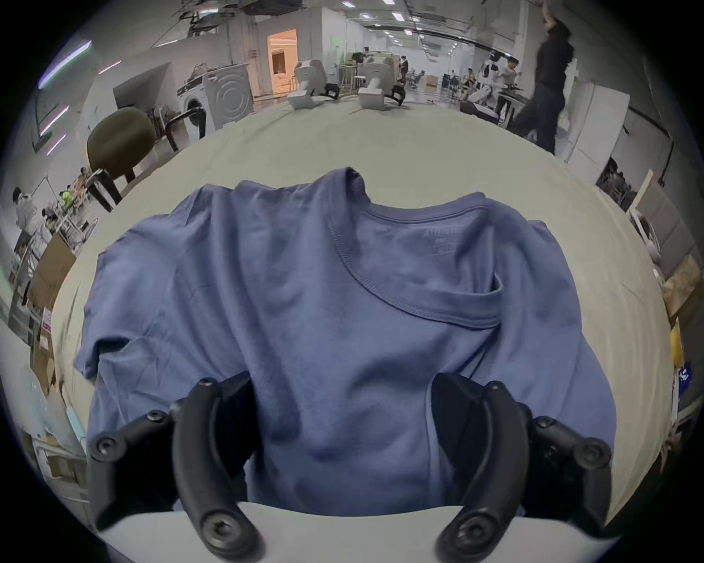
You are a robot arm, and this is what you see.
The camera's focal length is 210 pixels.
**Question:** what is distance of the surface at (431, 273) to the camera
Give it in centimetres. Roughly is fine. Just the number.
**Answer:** 15

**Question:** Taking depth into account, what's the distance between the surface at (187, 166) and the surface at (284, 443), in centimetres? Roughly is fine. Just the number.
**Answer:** 41

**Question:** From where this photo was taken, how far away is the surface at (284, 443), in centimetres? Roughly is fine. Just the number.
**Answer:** 10

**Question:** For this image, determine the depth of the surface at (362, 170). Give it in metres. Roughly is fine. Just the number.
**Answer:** 0.19

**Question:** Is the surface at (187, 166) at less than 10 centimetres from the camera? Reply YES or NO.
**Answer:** NO

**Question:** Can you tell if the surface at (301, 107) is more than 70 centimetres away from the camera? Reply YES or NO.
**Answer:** NO

